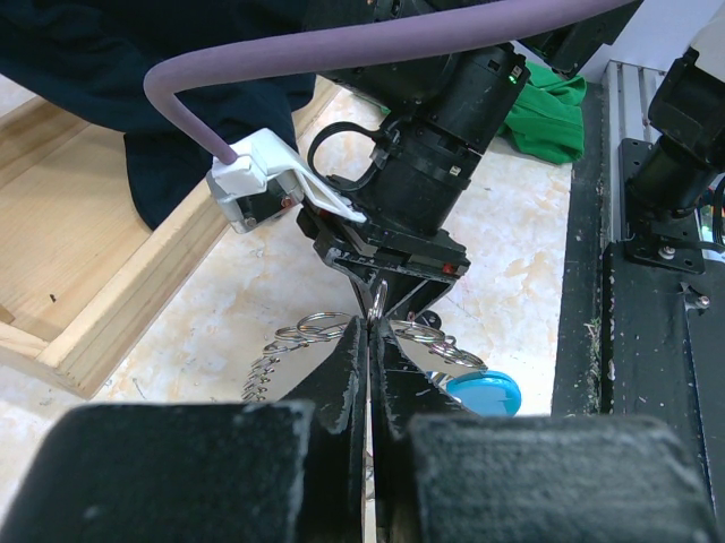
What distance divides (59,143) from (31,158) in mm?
34

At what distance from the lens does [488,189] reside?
465 mm

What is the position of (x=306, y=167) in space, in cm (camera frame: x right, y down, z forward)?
(-3.1, -5.3, 22.4)

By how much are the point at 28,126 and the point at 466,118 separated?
433 mm

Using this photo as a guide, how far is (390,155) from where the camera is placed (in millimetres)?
246

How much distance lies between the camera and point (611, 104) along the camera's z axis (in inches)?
22.90

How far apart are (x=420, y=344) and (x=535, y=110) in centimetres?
41.6

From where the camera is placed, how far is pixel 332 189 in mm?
243

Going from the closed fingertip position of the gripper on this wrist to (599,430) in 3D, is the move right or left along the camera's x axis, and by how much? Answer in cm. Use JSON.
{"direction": "right", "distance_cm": 1.7}

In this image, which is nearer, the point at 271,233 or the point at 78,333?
the point at 78,333

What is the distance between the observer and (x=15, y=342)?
0.27 meters

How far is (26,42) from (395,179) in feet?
1.01

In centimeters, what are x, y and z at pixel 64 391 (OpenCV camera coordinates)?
(-21.3, 8.4, 30.6)

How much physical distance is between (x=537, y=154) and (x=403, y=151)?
31.7cm

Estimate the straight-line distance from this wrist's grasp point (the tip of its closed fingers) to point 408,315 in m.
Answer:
0.17

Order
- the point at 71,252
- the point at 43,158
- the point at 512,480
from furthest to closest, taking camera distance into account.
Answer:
the point at 43,158 → the point at 71,252 → the point at 512,480

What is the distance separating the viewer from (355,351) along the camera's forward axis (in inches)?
4.43

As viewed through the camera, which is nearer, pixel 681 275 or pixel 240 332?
pixel 240 332

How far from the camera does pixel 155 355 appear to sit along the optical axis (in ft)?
1.08

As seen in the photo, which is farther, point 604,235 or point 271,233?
point 604,235

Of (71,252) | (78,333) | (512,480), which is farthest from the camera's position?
(71,252)

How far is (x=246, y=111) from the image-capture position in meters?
0.38

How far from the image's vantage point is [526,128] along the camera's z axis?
48.7cm

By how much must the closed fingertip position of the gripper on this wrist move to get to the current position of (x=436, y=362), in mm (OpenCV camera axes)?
(24, 13, 10)

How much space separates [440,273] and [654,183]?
296mm

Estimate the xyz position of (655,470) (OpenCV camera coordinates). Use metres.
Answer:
(0.021, 0.014, 0.032)

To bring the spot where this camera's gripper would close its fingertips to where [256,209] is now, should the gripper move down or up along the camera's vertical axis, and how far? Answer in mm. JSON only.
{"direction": "up", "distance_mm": 50}
